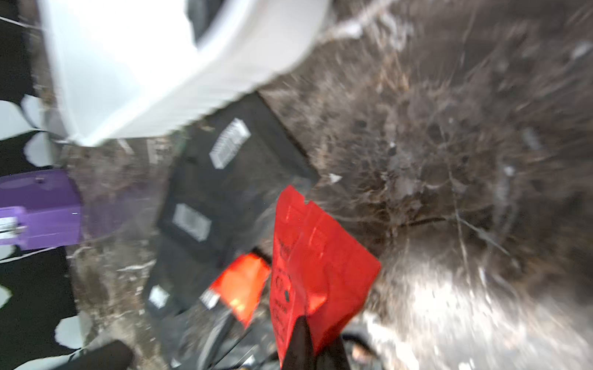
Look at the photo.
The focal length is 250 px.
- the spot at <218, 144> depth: 0.190 m
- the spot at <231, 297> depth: 0.201 m
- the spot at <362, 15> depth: 0.127 m
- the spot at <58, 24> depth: 0.217 m
